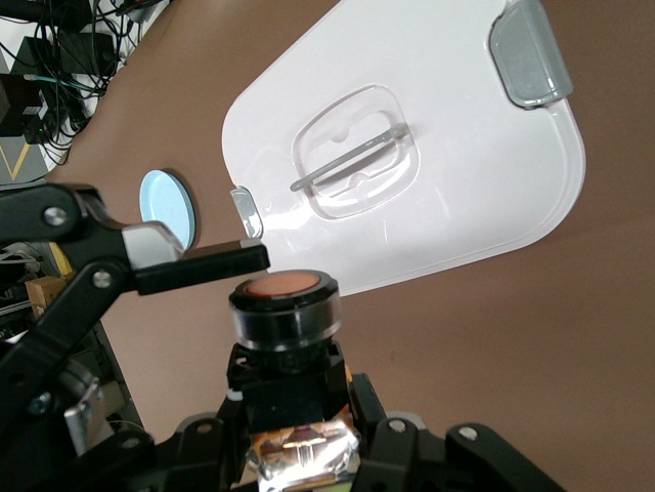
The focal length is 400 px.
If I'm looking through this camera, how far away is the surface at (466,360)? 49.7 centimeters
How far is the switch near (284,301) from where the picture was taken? 12.3 centimeters
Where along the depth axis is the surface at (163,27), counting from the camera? 70.3 centimeters
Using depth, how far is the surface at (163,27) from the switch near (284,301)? 76.6 centimeters
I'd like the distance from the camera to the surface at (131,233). 15.6 centimeters
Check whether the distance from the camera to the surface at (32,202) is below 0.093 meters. Nope
